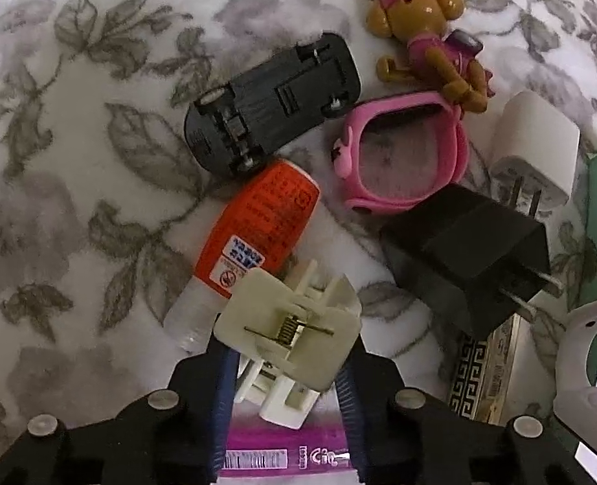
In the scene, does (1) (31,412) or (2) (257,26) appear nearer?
(1) (31,412)

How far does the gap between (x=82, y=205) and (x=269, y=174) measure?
81 mm

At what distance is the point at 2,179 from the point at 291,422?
0.16 m

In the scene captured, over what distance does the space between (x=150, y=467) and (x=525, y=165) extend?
176 mm

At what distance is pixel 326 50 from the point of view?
0.14 m

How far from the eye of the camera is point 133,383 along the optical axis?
139mm

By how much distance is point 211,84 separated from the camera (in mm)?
168

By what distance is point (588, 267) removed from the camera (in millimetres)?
166

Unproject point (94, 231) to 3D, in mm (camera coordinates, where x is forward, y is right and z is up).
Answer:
(148, -83, 4)

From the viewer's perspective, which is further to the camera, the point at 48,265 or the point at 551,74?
the point at 551,74

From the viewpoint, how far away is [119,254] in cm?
14.8

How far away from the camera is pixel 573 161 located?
0.16 m

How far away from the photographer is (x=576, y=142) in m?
0.16

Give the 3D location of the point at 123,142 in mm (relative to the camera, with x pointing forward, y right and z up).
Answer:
(157, -75, 43)

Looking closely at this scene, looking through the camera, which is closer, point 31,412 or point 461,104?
point 31,412

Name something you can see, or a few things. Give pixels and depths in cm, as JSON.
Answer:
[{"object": "magenta tube", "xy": [282, 452], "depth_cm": 13.2}, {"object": "upturned black toy car", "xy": [272, 103], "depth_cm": 14.5}, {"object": "black plug adapter", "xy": [470, 258], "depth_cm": 11.6}, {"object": "orange glue tube", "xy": [256, 232], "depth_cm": 13.8}, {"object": "floral bedspread", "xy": [10, 142], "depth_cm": 15.0}, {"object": "cream plastic clip", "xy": [287, 337], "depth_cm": 10.6}]

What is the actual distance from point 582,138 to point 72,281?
0.28 m

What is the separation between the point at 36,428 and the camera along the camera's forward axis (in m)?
0.07
